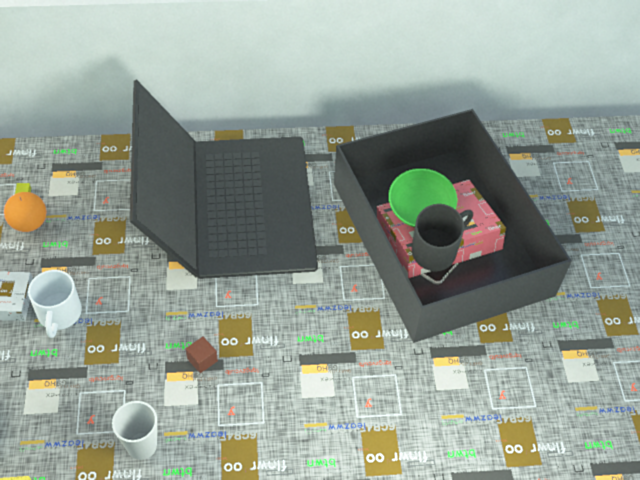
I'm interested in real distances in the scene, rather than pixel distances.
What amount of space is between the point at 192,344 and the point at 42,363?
271mm

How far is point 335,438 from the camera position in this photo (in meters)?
1.577

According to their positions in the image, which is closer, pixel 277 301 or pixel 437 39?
pixel 277 301

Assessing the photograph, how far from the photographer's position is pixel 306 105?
203.5 centimetres

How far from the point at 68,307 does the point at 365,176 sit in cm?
65.8

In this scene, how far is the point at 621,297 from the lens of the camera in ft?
5.798

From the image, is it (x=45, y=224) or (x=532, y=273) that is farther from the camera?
(x=45, y=224)

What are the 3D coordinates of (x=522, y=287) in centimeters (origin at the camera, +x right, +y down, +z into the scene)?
(36.8, 8.6, 167.7)

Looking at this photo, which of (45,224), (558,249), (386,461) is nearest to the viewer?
(386,461)

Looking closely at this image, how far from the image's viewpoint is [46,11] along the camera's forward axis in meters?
1.768

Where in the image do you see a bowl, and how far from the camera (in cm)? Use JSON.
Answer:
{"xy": [419, 193], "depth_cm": 178.9}

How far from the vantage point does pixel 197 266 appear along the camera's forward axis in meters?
1.755

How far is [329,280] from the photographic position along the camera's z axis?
1.766 m

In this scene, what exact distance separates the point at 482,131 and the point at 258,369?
66.1 centimetres

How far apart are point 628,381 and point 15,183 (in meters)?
1.251

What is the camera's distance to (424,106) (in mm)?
2068

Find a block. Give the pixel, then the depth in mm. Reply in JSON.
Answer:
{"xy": [201, 354], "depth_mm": 1618}

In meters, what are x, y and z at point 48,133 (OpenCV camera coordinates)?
(-0.601, -0.236, 2.040)

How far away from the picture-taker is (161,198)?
171.2cm
